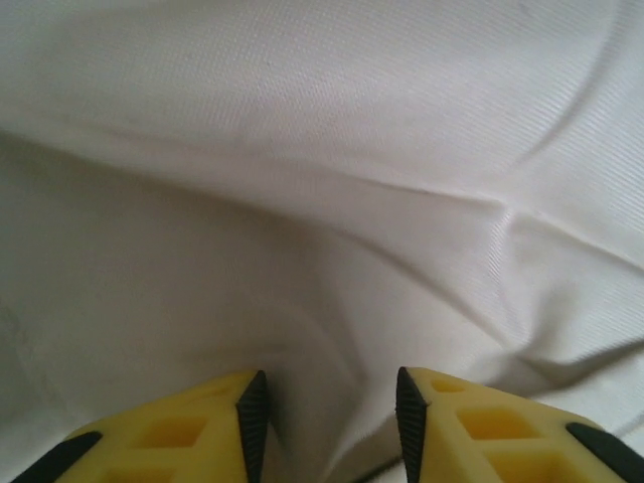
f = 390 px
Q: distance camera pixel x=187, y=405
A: The camera is separated from pixel x=187, y=405 by 7.3 cm.
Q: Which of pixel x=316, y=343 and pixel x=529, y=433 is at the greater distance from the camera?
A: Measured from the camera, the farther of pixel x=316, y=343 and pixel x=529, y=433 is pixel x=316, y=343.
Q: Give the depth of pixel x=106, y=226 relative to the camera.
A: The camera is separated from pixel x=106, y=226 by 9.2 cm.
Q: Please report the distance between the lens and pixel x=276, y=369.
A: The estimated depth of pixel x=276, y=369 from the camera is 10.1 cm.
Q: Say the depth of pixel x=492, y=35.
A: From the viewpoint of this photo, pixel x=492, y=35 is 8.8 cm away.
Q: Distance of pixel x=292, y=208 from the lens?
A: The camera sees pixel x=292, y=208 at a depth of 9.2 cm.
